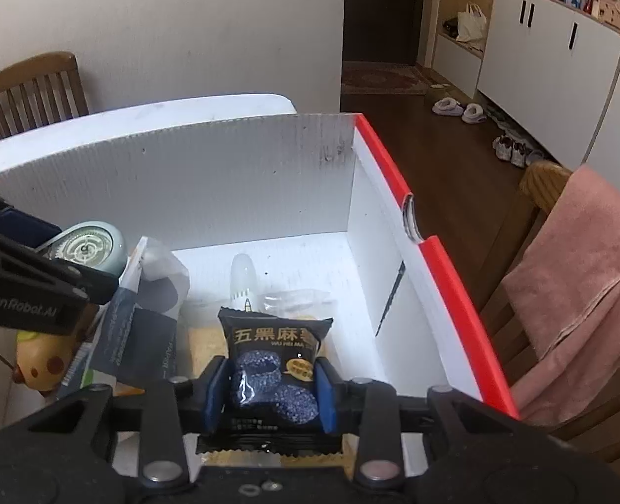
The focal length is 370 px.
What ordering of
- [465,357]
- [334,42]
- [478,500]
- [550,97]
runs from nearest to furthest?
[478,500] → [465,357] → [334,42] → [550,97]

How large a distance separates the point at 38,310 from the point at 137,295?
0.246 ft

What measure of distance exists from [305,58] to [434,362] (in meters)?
1.222

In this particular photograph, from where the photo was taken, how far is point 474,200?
1.592m

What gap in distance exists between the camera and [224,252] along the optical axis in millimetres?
287

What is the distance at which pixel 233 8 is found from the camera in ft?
3.153

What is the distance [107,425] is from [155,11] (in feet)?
4.016

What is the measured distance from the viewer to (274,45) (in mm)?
1087

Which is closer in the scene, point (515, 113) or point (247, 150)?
point (247, 150)

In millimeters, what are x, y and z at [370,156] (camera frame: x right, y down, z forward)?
(36, -57, 213)

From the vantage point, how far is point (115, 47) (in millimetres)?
939

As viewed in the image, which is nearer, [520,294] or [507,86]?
[520,294]

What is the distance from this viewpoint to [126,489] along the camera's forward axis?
44 mm

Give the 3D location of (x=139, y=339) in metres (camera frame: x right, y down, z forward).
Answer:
(-0.088, 0.045, 0.172)

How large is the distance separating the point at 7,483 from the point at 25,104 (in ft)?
4.540

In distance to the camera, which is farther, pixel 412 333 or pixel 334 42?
pixel 334 42

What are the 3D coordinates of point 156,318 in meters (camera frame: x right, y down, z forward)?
(-0.084, 0.036, 0.188)

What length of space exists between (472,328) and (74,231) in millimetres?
224

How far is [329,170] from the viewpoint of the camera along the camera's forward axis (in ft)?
0.852

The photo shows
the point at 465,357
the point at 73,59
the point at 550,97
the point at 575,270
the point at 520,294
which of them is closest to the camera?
the point at 465,357

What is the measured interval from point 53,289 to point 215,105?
1.414 feet

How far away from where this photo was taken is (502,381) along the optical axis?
110mm

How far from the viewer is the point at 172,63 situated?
3.413 feet
